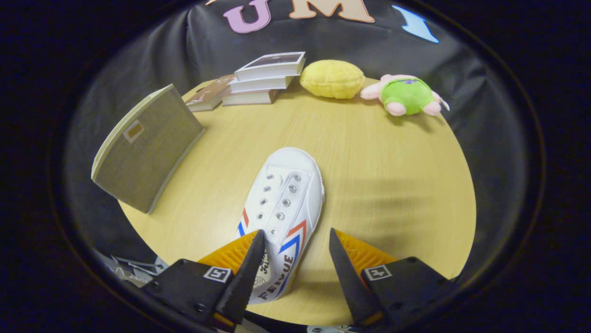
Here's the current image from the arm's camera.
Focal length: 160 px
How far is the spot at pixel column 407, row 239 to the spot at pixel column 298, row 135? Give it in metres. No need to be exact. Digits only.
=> 0.28
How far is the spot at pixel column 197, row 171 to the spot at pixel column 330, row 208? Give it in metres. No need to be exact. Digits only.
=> 0.27
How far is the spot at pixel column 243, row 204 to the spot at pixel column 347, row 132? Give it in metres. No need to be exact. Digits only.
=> 0.24
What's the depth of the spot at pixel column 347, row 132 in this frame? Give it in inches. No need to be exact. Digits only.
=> 11
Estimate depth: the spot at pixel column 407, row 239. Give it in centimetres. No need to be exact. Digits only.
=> 16
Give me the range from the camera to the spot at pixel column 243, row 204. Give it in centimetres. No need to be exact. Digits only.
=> 23
